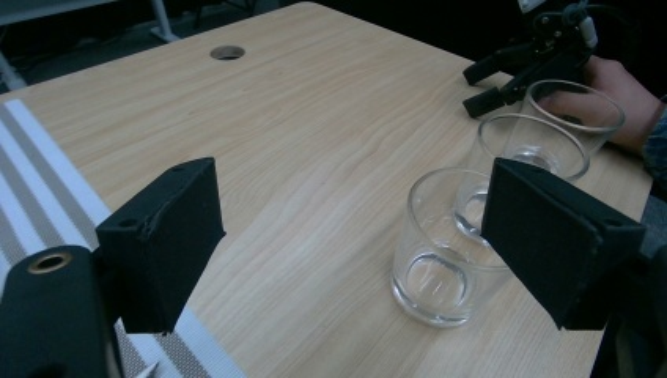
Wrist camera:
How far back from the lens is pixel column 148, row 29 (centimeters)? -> 206.4 cm.
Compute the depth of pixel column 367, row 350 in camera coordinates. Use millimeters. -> 218 mm.
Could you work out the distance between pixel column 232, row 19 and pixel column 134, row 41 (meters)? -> 0.580 m.
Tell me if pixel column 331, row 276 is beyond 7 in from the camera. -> Yes.
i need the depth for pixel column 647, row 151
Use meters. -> 0.337 m.
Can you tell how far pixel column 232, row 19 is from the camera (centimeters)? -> 212.5 cm.
